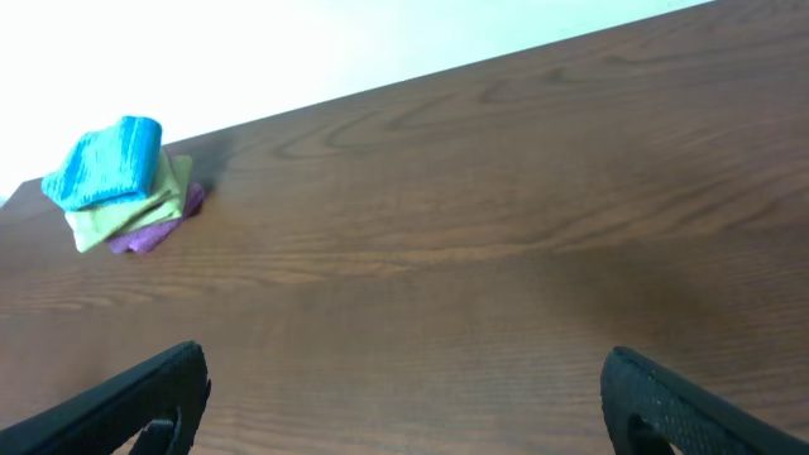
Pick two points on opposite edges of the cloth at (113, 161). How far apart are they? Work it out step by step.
Real span ≈ 15.0 cm
Opposite edges: (55, 171), (158, 154)
Span in pixels = √((158 - 55)² + (171 - 154)²) = 104 px
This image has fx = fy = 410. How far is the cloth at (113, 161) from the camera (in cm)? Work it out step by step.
Distance from the camera = focal length × real span / span in pixels = 410 × 15.0 / 104 = 59.1 cm
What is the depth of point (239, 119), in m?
0.766
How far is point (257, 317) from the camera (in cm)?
47.4
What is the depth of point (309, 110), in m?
0.693
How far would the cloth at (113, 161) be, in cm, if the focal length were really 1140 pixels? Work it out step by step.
Distance from the camera = focal length × real span / span in pixels = 1140 × 15.0 / 104 = 164.4 cm
